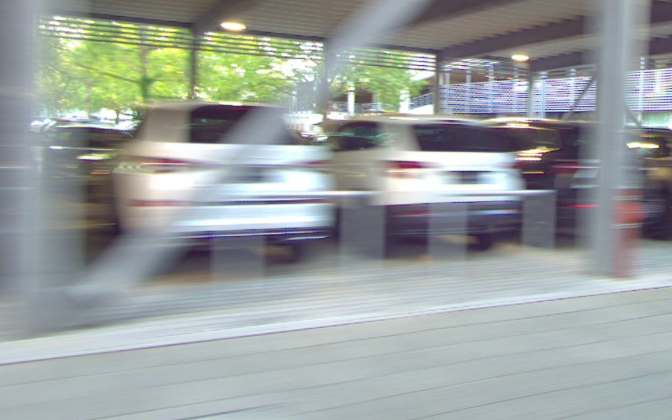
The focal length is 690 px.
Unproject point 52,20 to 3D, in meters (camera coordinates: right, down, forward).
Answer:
(-1.76, -1.15, 4.48)

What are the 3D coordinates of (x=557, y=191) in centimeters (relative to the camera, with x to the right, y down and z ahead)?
(272, -20, 821)

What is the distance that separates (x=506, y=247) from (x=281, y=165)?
306cm

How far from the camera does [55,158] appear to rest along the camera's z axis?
15.6 ft

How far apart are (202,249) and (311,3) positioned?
15.3m

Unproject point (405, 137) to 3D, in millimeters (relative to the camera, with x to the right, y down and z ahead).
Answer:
(750, -742, 7254)

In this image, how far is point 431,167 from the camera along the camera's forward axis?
23.6 feet

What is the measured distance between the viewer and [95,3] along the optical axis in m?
23.2

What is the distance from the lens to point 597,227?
693cm

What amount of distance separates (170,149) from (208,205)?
1.87 feet

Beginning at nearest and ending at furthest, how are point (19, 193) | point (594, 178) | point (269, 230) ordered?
point (19, 193)
point (269, 230)
point (594, 178)

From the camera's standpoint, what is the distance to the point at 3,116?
14.9 feet

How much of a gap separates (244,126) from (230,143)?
0.15 m

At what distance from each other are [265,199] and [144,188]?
1.03m

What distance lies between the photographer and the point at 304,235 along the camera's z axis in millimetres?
7061

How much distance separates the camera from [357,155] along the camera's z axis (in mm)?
7820

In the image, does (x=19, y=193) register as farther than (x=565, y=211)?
No

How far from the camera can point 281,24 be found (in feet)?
84.9

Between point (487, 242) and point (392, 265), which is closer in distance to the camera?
point (392, 265)

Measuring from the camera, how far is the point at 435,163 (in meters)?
7.25

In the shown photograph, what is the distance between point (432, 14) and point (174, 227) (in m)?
15.8

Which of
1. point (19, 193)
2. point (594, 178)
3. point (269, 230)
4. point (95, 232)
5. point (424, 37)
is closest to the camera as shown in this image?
point (19, 193)

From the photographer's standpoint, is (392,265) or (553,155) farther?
(553,155)
